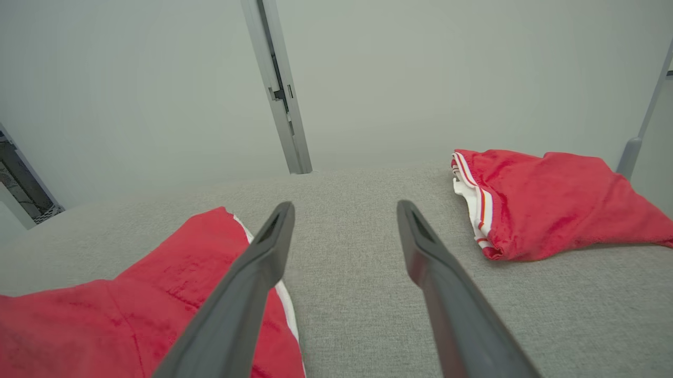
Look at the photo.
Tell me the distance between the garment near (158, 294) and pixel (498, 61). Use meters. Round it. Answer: It's about 0.81 meters.
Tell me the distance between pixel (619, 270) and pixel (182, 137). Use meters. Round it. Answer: It's about 0.97 meters.
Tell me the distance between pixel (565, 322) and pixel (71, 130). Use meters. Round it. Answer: It's about 1.26 meters.
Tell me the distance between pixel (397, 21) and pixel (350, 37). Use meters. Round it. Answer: It's about 0.12 meters.
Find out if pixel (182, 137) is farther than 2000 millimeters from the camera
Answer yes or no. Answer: no
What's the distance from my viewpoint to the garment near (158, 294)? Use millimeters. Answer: I'd say 222 millimeters.
